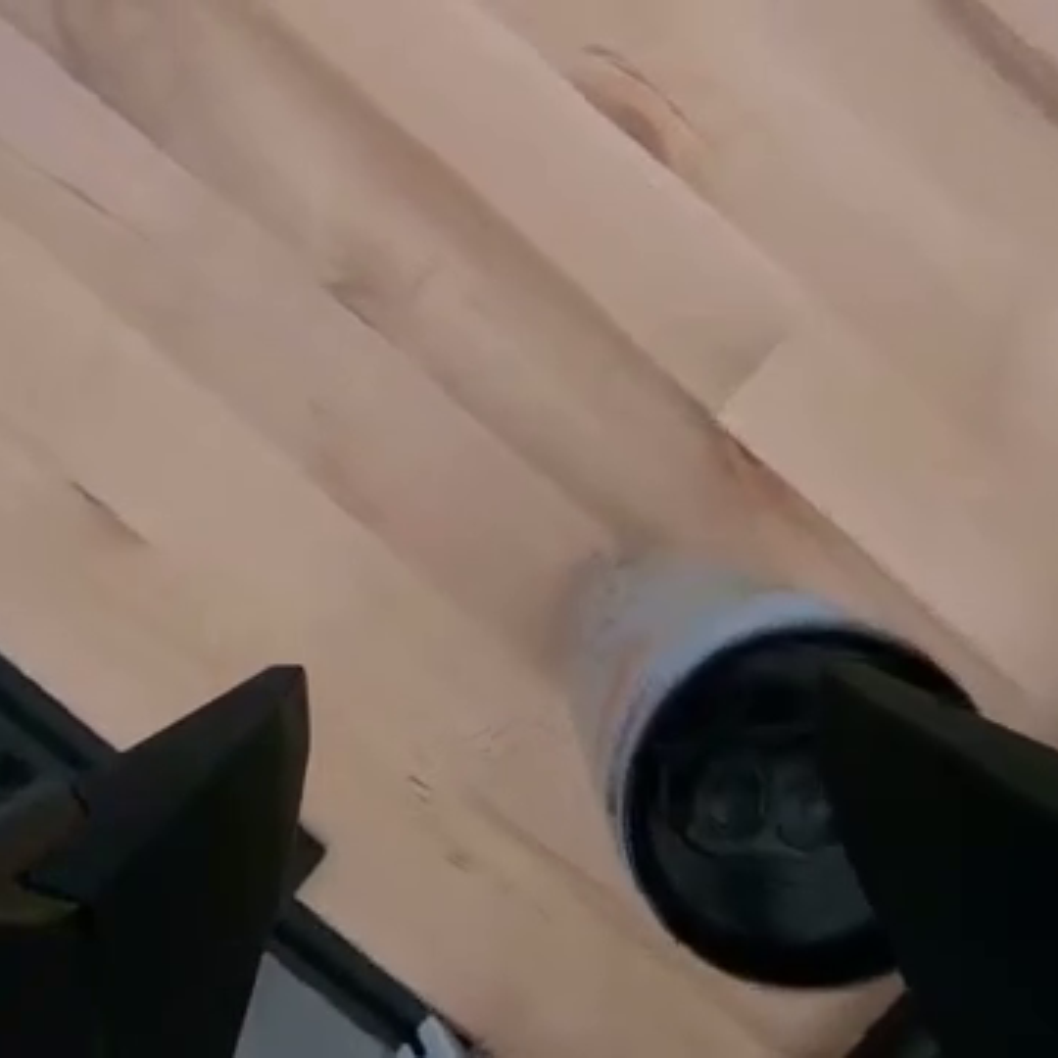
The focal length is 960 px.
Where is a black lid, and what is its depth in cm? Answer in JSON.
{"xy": [736, 853], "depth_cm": 13.3}
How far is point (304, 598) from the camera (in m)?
0.289
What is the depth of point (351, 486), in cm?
28.7
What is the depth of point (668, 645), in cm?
14.4
